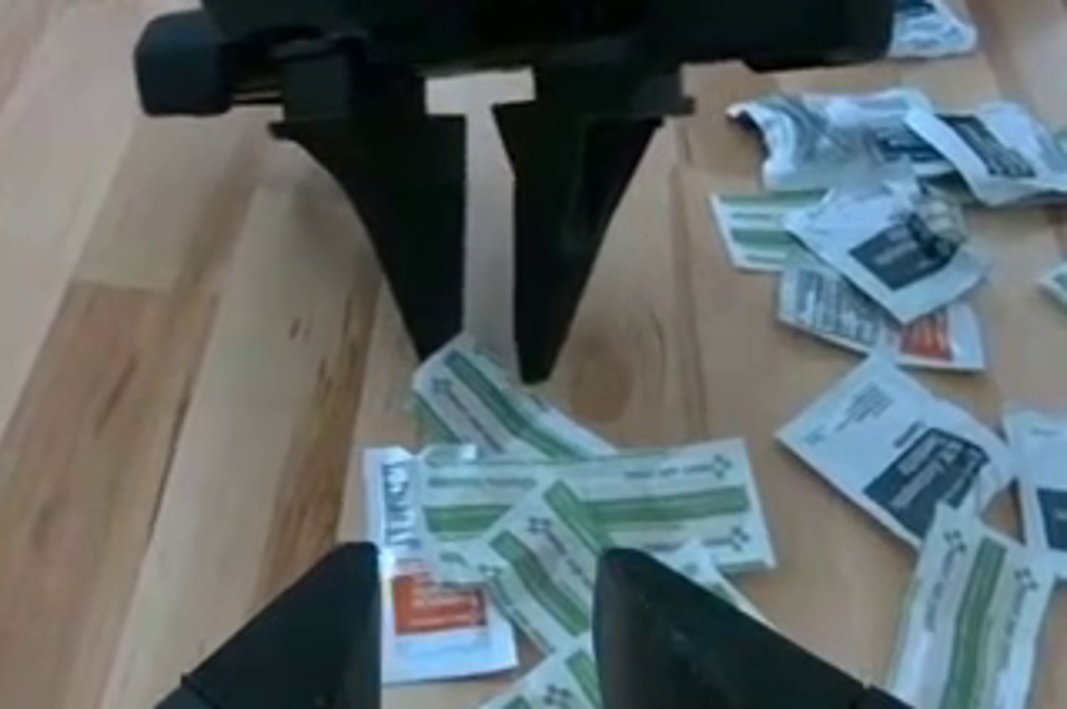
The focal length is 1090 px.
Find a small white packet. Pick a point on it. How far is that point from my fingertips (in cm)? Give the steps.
Where the fingertips would meet: at (502, 606), depth ≈ 11.0 cm
Small white packet: at (888, 439), depth ≈ 29.6 cm
Forward = object depth - fingertip depth = 29.6 - 11.0 = 18.6 cm
Right of the fingertips ≈ 12.3 cm
Down from the fingertips ≈ -1.3 cm
Total distance = √(forward² + right² + down²) = √(18.6² + 12.3² + (-1.3)²) = 22.3 cm
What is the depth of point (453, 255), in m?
0.294
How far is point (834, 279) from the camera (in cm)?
33.2
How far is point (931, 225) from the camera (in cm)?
34.6
